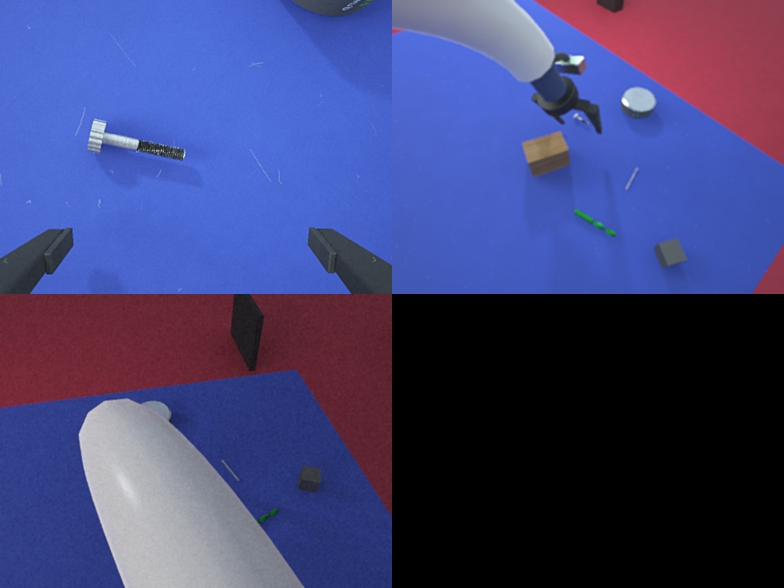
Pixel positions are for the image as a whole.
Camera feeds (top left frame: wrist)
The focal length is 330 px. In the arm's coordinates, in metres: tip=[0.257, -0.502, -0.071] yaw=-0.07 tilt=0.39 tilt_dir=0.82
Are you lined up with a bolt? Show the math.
Bolt: pixel (128, 143)
Going straight down, the gripper lands at: (176, 227)
Error right in the image ≈ -0.024 m
Error up in the image ≈ 0.037 m
Image right, in the arm's axes = (cos(yaw), sin(yaw)) = (cos(-0.07), sin(-0.07)) = (0.998, -0.070)
Image up, in the arm's axes = (-sin(yaw), cos(yaw)) = (0.070, 0.998)
Move = error right * image right + error up * image up = -0.024 * (0.998, -0.070) + 0.037 * (0.070, 0.998) = (-0.021, 0.039) m
Goal = tip + move = (0.257, -0.502) + (-0.021, 0.039) = (0.236, -0.463) m
Distance to move = sqrt((-0.021)^2 + 0.039^2) = 0.044 m
Lined up (within 0.02 m)? 0.044 >= 0.02, so no
